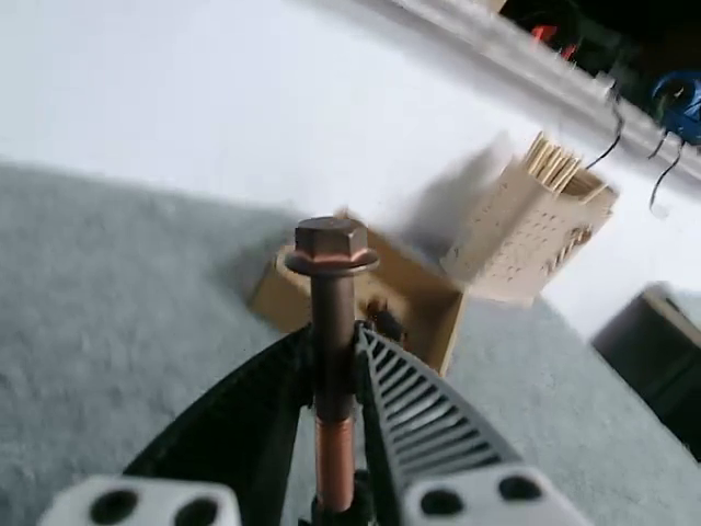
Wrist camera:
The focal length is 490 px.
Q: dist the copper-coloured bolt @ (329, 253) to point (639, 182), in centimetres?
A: 80.2 centimetres
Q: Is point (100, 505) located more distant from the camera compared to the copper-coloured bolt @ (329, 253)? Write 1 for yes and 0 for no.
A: 0
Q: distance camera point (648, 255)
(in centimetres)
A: 96.4 centimetres
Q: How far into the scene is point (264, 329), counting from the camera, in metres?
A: 0.376 metres
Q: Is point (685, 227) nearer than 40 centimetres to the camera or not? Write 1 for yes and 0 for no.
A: 0
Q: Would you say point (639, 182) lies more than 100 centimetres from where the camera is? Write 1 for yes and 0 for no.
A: 0
